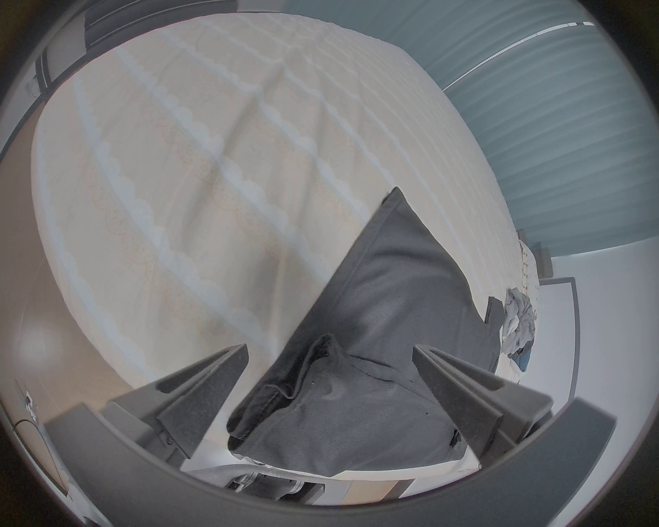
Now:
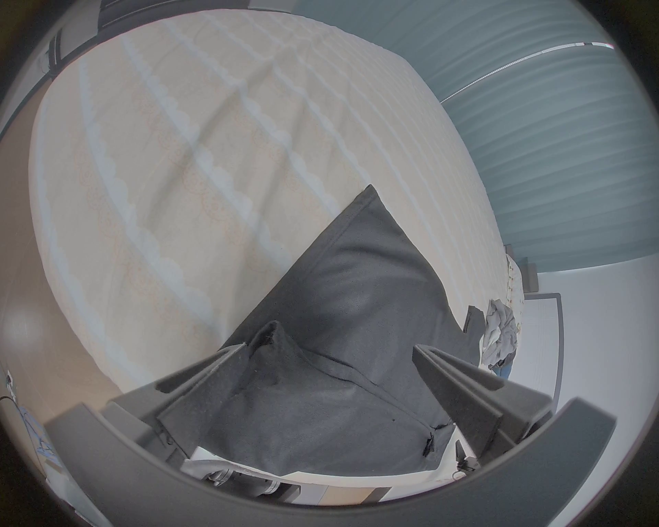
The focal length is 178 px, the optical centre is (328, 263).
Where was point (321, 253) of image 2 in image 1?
[358, 261]
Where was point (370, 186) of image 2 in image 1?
[396, 189]
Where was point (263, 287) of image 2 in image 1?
[307, 300]
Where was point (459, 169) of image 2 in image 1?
[469, 159]
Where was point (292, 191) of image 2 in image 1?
[325, 200]
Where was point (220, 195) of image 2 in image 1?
[255, 209]
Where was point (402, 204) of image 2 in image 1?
[424, 202]
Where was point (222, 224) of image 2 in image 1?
[261, 240]
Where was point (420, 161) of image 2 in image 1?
[434, 155]
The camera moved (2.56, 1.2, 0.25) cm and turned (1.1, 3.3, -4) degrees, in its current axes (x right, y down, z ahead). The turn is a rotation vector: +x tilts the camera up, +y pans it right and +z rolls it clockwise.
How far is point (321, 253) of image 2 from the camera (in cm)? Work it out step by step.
Same point in image 1: (358, 261)
Lens distortion: small
Corrected for the turn = (358, 261) rotated by (-1.1, -3.3, 4) degrees = (348, 266)
Disparity in x = 348 − 321 = 27 px
Pixels from centre = 348 − 328 = 20 px
Depth = (focal length × move right − pixels from centre × move ahead) ÷ disparity = (178 × 2.56 − 20 × 0.25) ÷ 27 = (455.68 − 5) ÷ 27 = 450.68 ÷ 27 = 16.7 cm
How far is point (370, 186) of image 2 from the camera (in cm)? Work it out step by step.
Same point in image 1: (396, 189)
Lens distortion: too large to triangulate
Estimated depth ≈ 20.4 cm
